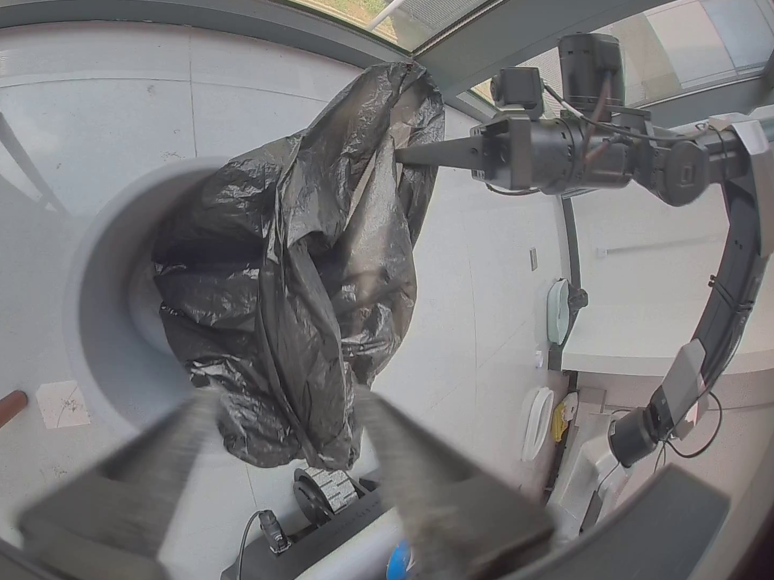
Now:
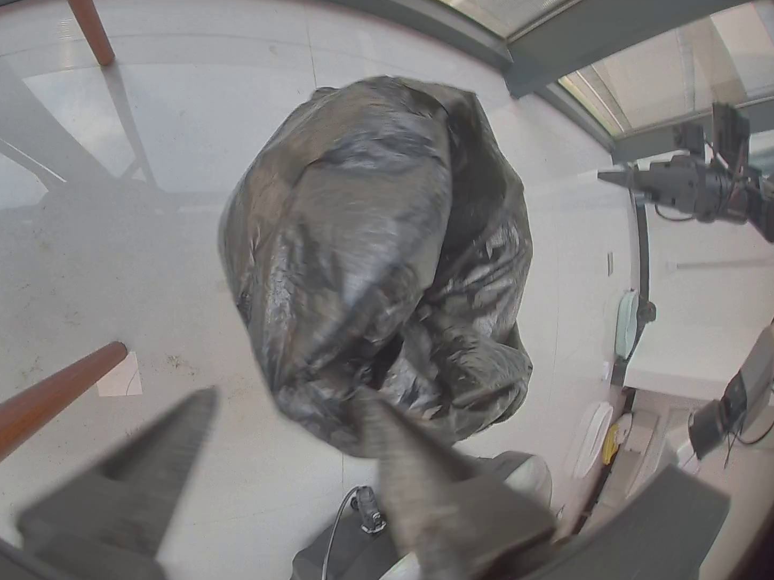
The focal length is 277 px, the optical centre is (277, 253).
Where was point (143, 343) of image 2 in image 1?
[41, 389]
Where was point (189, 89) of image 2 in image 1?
[66, 140]
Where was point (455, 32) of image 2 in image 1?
[356, 51]
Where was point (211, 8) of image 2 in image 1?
[94, 48]
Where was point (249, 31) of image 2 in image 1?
[130, 70]
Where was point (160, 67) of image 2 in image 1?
[40, 118]
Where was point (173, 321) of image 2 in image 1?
[64, 368]
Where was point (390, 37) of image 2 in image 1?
[284, 62]
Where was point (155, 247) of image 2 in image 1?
[41, 301]
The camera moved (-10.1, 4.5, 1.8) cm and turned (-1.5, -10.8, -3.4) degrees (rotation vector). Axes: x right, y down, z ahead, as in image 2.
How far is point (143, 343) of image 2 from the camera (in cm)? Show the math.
In image 1: (41, 389)
Lens distortion: too large to triangulate
Depth by eye ≈ 32.3 cm
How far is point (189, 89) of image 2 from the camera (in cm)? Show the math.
In image 1: (66, 140)
Lens distortion: too large to triangulate
Depth by eye ≈ 34.4 cm
